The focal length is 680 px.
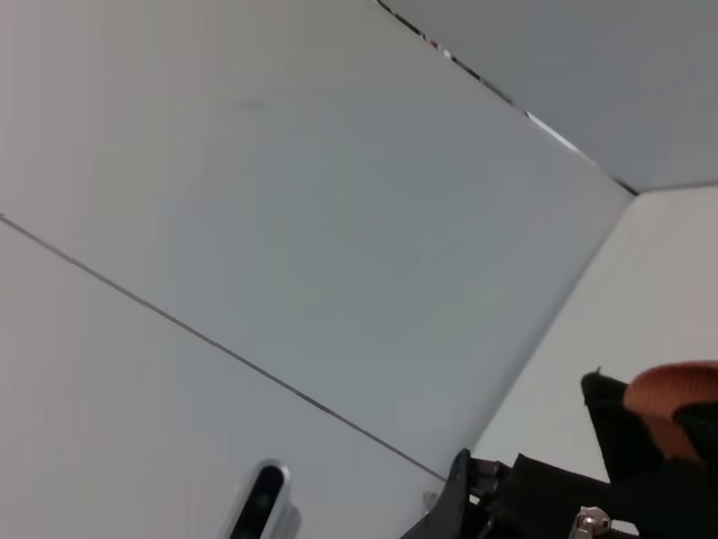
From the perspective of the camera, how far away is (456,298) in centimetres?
78.4

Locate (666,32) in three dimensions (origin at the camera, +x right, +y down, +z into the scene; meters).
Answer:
(0.219, -0.175, 0.501)

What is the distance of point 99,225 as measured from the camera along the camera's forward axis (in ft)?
2.287

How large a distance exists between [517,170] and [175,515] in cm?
53.9

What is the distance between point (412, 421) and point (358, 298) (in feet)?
0.520

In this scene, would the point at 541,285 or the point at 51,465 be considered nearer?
the point at 51,465

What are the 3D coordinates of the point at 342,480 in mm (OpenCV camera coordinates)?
(-27, 237, 772)

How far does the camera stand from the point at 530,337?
80.8 cm

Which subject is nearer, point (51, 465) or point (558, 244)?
point (51, 465)

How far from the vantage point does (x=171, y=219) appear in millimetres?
712

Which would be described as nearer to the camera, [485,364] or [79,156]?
[79,156]

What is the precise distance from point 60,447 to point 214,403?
0.159 m

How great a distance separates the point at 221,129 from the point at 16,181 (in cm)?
20.6

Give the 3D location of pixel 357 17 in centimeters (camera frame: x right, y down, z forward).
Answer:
(-1.0, -27.3, 73.5)

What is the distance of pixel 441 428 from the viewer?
79.3 cm

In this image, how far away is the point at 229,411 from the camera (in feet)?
2.424

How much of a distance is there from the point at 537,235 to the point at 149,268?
438 millimetres

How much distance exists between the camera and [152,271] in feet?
2.334

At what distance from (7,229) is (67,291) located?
0.083 m

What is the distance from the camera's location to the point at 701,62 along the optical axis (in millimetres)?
508

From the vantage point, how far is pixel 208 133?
28.06 inches
